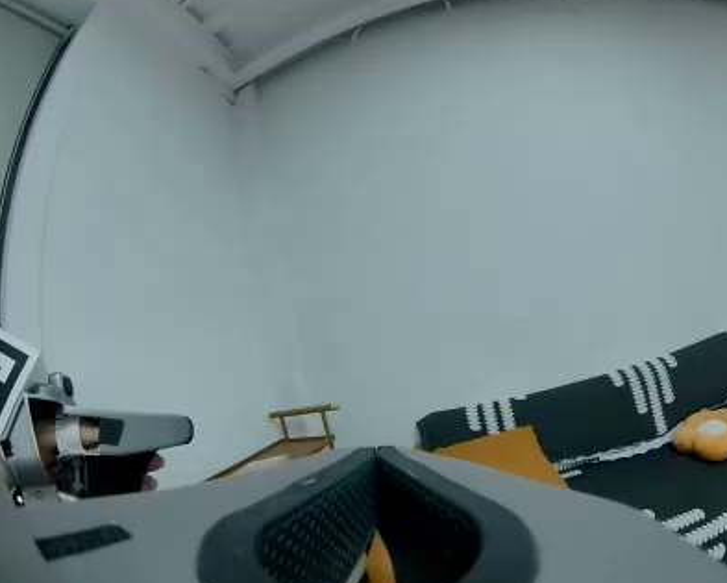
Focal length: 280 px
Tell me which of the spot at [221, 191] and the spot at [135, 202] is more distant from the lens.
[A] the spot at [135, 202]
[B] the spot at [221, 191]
B
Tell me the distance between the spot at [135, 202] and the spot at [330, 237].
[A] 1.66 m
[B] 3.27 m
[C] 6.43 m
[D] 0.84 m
D
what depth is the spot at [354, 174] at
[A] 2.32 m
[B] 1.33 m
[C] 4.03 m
B
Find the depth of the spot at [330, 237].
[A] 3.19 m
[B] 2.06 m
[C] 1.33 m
C
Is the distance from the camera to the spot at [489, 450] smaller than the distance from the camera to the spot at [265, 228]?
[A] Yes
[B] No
A
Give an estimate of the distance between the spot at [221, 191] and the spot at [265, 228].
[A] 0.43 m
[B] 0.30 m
B
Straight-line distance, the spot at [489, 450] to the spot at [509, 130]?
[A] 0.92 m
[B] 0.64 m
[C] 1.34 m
C
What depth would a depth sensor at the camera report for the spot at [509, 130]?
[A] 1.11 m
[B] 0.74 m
A
